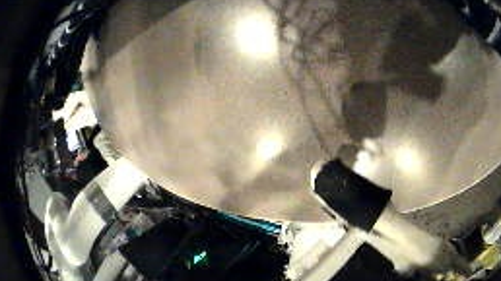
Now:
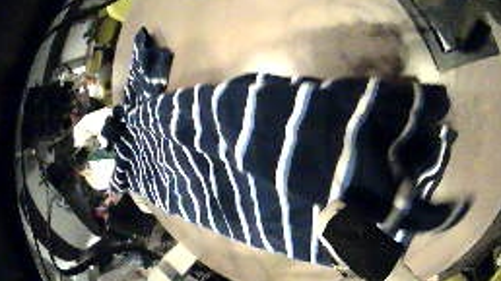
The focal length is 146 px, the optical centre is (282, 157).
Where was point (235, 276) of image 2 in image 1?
[169, 164]
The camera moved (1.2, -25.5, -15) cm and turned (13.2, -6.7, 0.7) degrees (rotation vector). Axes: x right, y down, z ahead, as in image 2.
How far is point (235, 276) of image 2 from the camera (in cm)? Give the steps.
Match in image 1: (169, 164)
Lens distortion: too large to triangulate
Depth by eye: about 28.7 cm
